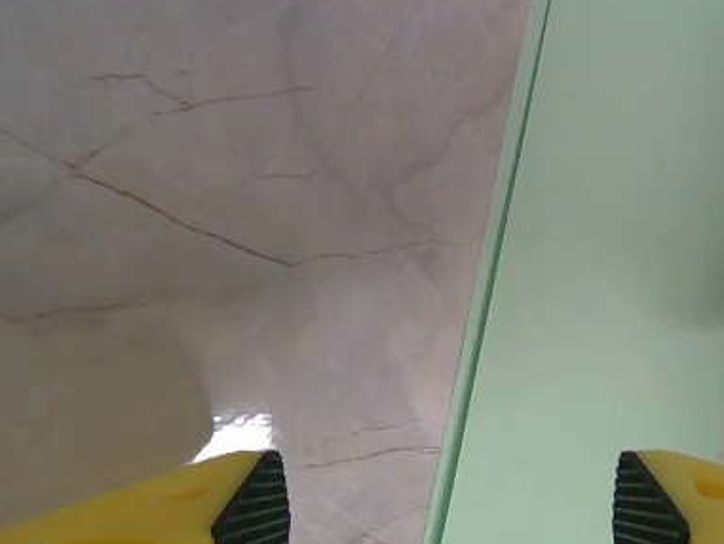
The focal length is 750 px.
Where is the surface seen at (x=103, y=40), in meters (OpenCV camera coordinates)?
(-0.028, -0.025, 0.082)

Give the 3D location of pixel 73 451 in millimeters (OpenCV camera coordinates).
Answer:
(-34, 21, 94)

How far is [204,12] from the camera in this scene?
0.284 ft

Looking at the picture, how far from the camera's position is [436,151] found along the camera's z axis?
0.364 ft

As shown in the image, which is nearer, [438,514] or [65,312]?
[65,312]

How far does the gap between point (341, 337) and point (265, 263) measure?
18mm

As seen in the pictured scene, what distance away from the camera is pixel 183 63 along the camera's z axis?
0.087 meters

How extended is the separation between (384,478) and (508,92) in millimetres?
65

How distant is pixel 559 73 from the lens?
12.0 centimetres

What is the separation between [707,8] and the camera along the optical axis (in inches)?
5.39

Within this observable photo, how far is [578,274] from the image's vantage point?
0.450 feet

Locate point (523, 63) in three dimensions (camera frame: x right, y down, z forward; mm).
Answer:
(26, -33, 115)

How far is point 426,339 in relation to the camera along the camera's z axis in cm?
12.1

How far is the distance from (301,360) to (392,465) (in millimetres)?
28

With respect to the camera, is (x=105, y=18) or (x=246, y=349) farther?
(x=246, y=349)

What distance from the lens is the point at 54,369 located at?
0.090 metres

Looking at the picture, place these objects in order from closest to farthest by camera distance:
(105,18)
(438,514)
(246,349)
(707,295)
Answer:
(105,18) → (246,349) → (438,514) → (707,295)

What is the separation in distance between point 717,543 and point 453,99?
0.070 meters

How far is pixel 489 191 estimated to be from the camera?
11.9cm

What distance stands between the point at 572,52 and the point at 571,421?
73 millimetres

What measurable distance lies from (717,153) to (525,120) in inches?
2.34

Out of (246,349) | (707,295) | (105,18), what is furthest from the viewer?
(707,295)

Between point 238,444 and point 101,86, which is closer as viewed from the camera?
point 101,86
